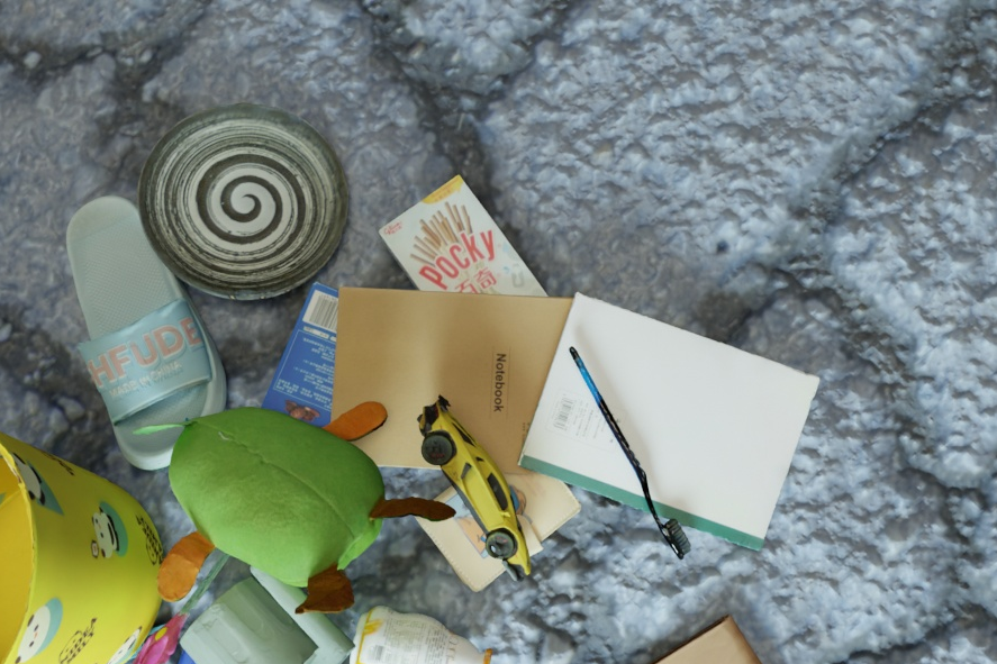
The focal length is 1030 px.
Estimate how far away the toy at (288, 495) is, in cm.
77.4
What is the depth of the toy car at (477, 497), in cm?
79.5
